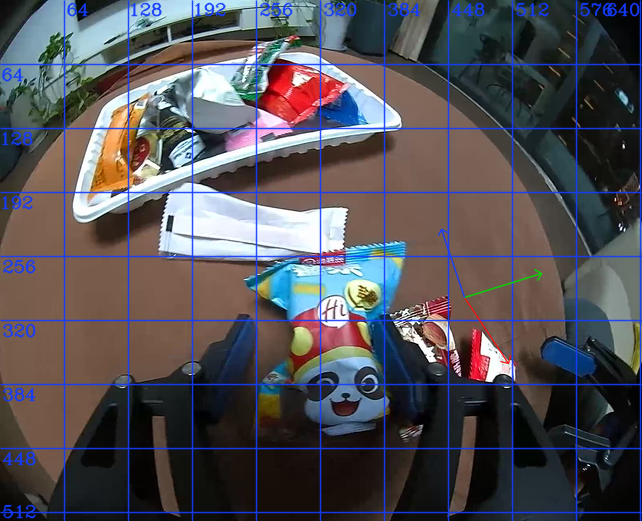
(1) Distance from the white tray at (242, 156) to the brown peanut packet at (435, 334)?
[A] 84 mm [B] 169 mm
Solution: [B]
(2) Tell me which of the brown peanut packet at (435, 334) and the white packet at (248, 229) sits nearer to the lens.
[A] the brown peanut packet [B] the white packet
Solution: [A]
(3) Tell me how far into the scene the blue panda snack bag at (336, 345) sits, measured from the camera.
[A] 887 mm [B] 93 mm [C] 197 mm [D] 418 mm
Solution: [B]
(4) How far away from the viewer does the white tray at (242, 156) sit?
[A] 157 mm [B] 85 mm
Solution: [A]
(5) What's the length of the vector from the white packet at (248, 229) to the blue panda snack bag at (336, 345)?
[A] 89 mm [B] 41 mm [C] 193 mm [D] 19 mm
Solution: [A]
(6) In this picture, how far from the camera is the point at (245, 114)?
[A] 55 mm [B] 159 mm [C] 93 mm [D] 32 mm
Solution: [B]
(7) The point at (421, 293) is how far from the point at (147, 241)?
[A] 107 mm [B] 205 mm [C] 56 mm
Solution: [B]
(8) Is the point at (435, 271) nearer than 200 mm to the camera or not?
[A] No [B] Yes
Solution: [B]
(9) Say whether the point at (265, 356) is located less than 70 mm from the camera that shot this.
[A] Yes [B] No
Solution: [B]
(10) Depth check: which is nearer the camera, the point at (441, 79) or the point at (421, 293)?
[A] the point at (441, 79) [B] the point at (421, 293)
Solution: [B]
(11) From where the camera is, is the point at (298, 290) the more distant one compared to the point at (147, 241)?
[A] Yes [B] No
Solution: [B]
